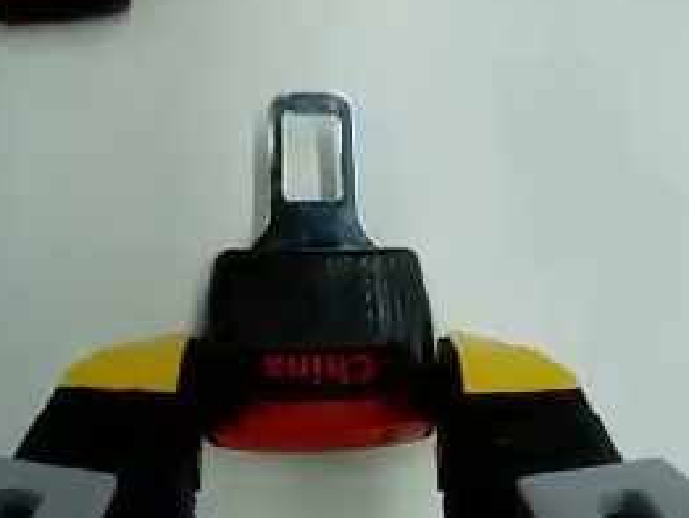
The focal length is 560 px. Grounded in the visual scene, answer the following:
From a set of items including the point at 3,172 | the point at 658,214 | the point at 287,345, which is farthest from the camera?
the point at 658,214

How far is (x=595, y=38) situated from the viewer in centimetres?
18.0

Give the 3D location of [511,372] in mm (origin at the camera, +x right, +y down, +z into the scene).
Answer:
(31, 22, 101)

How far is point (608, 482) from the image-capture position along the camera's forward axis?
0.07 meters

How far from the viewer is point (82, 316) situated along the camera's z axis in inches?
5.38

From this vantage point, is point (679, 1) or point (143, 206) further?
point (679, 1)

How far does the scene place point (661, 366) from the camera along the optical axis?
156 millimetres

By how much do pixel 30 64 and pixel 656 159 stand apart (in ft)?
0.69

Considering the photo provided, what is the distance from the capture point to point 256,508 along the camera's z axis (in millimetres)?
133

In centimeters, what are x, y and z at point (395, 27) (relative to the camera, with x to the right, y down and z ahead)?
(1.7, -7.4, 16.8)

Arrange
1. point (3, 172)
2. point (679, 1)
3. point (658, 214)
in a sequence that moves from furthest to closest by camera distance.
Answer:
point (679, 1)
point (658, 214)
point (3, 172)

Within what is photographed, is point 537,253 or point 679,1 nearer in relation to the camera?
point 537,253

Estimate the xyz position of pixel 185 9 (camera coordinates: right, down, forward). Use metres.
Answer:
(-0.051, -0.078, 0.160)

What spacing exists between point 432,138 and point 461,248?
0.112ft

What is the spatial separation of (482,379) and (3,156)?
0.14 meters

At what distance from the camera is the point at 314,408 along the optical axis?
11.5 centimetres

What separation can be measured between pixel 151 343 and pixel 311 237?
48 mm

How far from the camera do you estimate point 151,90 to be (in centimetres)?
15.2

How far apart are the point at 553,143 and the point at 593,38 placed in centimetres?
5.1

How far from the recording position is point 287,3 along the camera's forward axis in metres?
0.17

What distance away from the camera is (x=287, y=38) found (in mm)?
162

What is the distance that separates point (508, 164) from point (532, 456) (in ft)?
0.34

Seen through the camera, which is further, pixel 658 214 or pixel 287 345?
pixel 658 214
